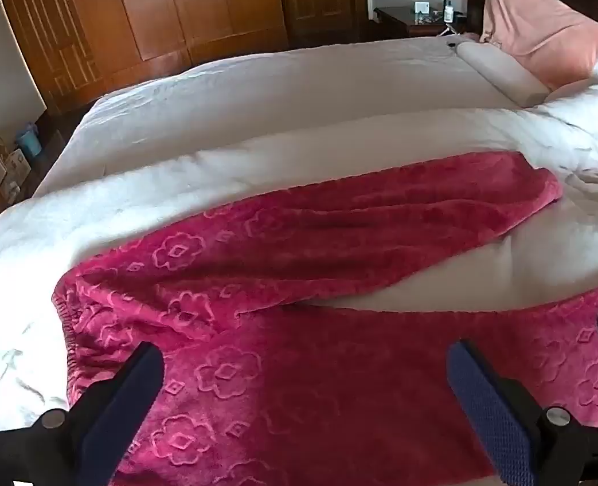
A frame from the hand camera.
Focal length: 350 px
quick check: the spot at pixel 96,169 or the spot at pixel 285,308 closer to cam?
the spot at pixel 285,308
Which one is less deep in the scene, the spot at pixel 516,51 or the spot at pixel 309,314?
the spot at pixel 309,314
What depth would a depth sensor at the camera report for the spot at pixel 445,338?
42.0 centimetres
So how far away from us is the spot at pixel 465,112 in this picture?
70.3 centimetres
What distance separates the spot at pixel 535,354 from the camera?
37.9 centimetres
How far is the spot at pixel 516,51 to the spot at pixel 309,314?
134.9 centimetres
